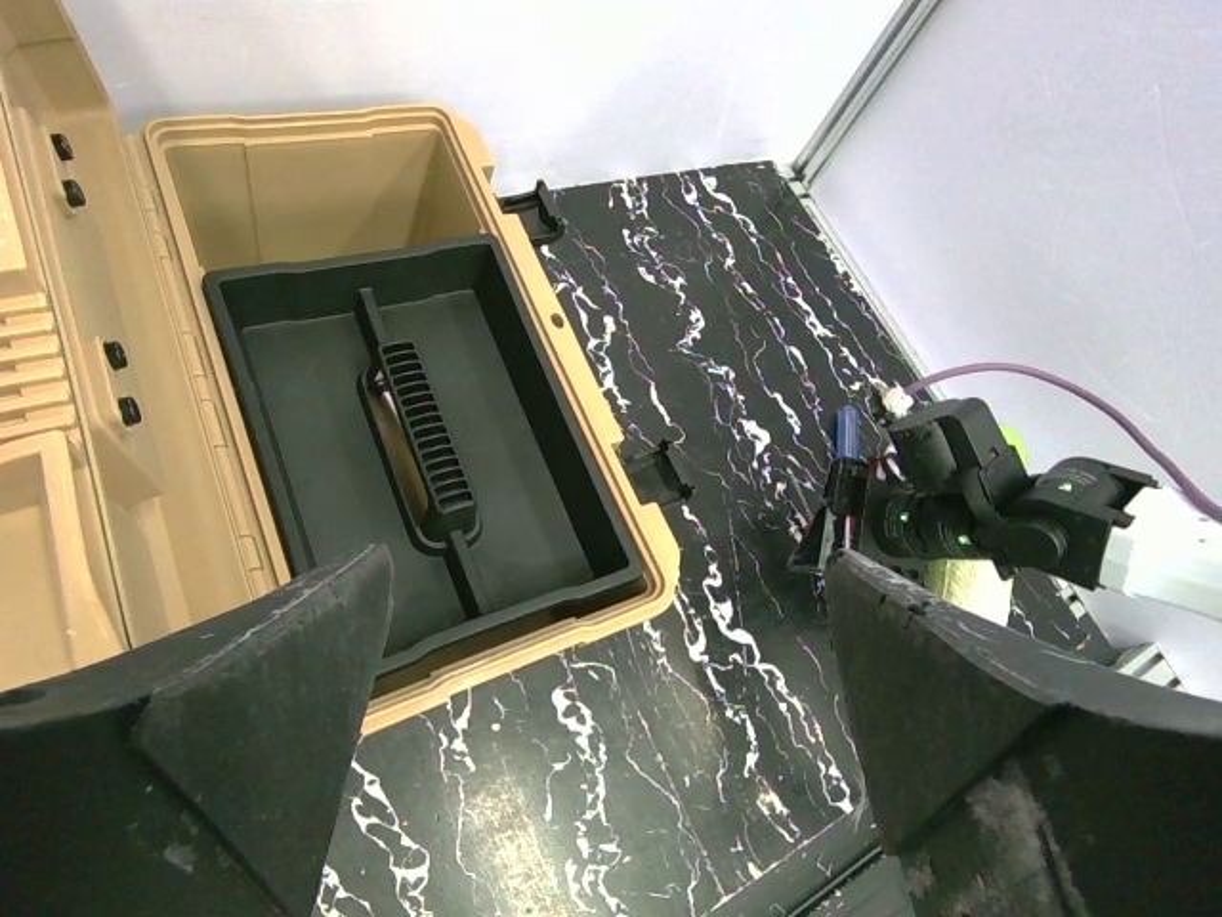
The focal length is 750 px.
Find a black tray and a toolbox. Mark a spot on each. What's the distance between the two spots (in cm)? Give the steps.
Black tray: at (384, 367), depth: about 48.3 cm
Toolbox: at (291, 348), depth: about 51.9 cm
Offset in the image plane: about 7.9 cm
Depth offset = 51.9 - 48.3 = 3.6 cm
Distance = sqrt(offset in the image plane^2 + depth offset^2) = sqrt(7.9^2 + 3.6^2) = 8.7 cm
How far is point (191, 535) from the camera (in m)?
0.39
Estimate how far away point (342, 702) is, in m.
0.12
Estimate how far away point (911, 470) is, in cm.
55.8
